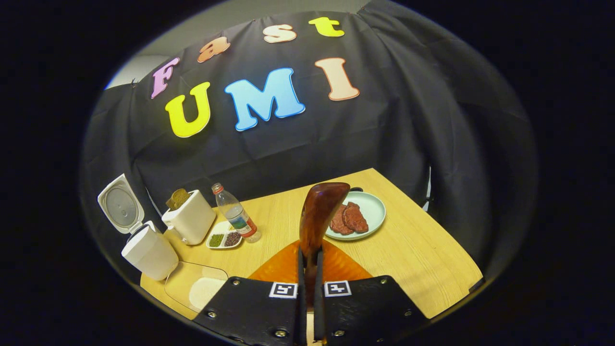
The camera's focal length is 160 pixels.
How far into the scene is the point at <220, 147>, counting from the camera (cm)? 72.3 cm from the camera.
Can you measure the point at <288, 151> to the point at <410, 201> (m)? ~0.589 m
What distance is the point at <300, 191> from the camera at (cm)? Estimated at 65.7 cm.
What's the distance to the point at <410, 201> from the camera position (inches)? 15.4 in.
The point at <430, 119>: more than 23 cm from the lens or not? Yes.
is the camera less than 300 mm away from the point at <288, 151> No.
